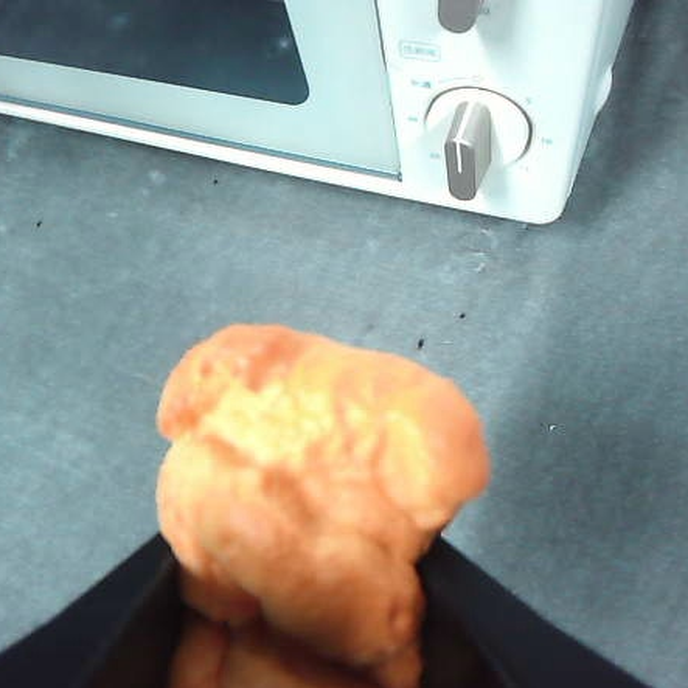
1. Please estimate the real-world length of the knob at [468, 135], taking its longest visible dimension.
0.033m
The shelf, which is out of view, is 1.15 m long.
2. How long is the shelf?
The shelf is 1.15 m long.
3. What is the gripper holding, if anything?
It is holding a lumpy, golden-brown item that looks like bread.
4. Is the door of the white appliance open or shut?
The appliance door is shut.
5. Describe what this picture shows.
A lumpy golden-brown item that looks like bread is held between dark gripper fingers above a grey surface, with a white toaster oven or similar appliance behind it.
